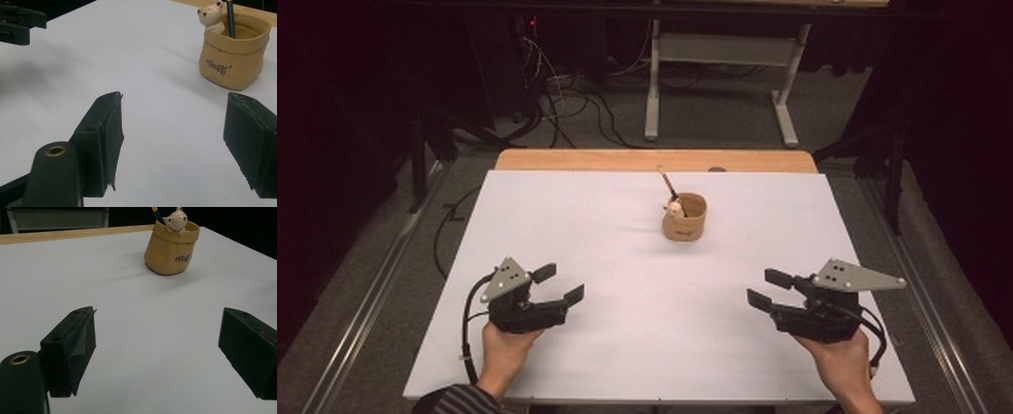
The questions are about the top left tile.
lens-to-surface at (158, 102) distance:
31 cm.
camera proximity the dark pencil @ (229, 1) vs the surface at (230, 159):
The surface at (230, 159).
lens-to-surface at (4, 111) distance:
35 cm.
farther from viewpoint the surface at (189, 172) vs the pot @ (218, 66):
The pot @ (218, 66).
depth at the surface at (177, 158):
25 cm.
